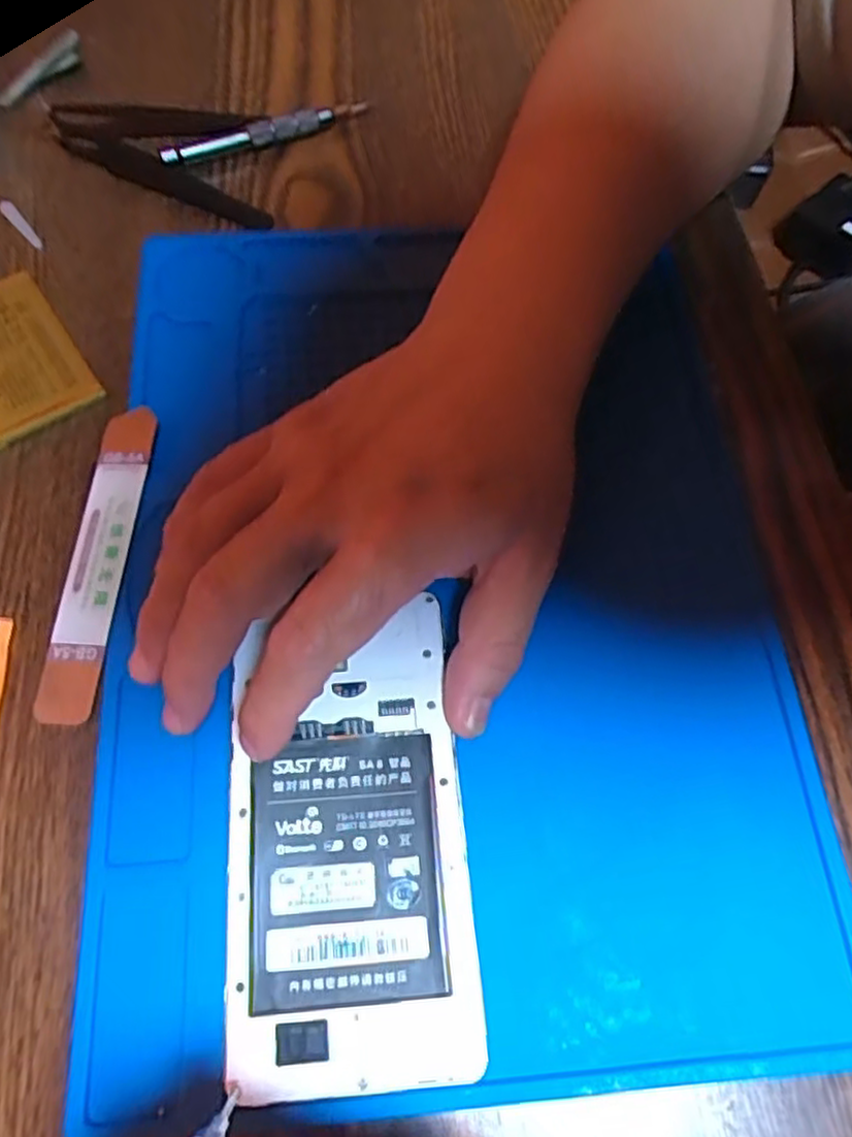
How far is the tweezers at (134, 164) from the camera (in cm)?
33.2
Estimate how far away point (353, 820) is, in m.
0.215
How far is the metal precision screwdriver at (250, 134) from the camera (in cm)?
33.5
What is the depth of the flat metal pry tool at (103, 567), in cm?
25.5
